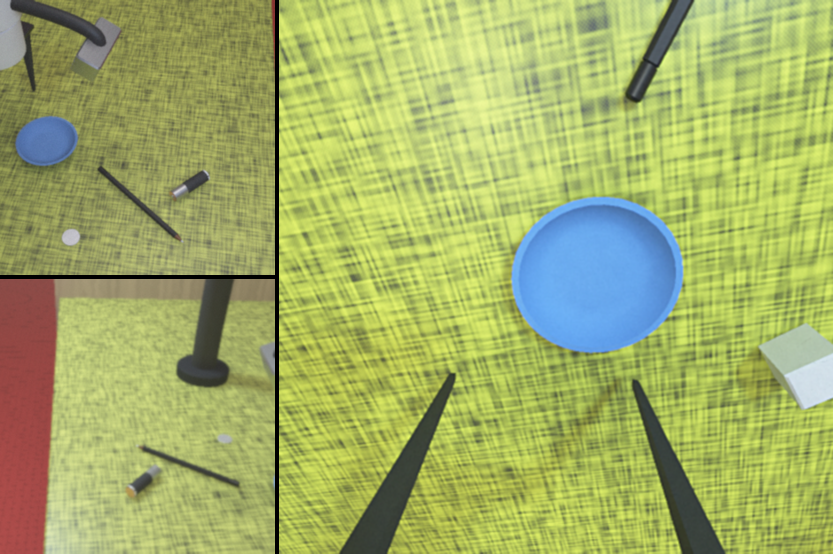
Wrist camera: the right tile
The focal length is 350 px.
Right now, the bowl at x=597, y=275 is 62 mm from the gripper tips.
